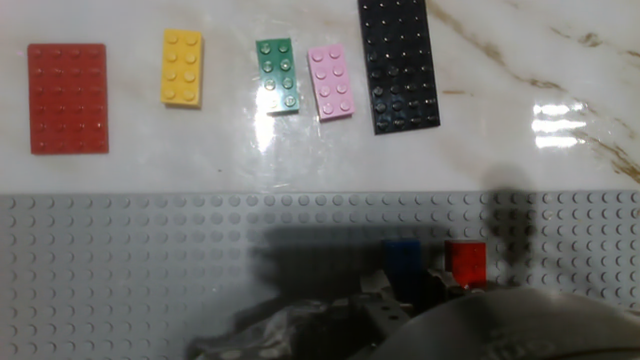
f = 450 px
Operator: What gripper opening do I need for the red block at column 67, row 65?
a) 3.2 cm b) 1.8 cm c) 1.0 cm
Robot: a) 3.2 cm
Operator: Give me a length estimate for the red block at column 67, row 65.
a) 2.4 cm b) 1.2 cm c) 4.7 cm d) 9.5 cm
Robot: c) 4.7 cm
